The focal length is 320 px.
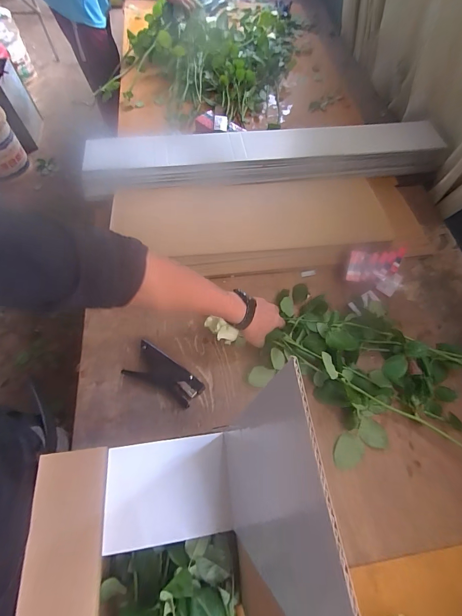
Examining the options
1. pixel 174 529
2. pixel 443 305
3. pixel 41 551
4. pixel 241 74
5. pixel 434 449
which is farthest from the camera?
pixel 241 74

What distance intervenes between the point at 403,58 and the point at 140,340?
1.209 m

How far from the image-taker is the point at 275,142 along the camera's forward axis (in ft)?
2.636

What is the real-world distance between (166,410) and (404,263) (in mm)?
641

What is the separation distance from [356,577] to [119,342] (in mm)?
552

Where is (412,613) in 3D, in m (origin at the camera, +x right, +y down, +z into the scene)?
(0.263, 0.432, 0.497)

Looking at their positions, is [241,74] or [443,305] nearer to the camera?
[443,305]

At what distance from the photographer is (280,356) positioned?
2.088 feet

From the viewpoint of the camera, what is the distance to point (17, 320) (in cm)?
144.6

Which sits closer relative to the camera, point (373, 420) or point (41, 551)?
point (41, 551)

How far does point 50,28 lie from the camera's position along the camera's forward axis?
187.2 centimetres

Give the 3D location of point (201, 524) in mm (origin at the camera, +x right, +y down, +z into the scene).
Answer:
(-38, 286, 466)

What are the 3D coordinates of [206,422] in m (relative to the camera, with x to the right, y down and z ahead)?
(-0.042, 0.199, 0.599)

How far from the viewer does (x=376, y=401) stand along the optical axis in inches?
23.99

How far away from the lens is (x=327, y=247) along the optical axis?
733mm

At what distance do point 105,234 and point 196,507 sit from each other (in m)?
0.386

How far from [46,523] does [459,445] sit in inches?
25.36

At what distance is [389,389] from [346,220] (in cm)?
39.9

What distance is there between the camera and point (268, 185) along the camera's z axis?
2.628ft

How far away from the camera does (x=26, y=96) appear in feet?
5.573

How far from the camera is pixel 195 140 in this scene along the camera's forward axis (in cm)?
81.1

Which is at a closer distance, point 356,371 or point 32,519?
point 32,519

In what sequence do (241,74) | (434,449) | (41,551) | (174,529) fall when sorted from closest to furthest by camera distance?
1. (41,551)
2. (174,529)
3. (434,449)
4. (241,74)
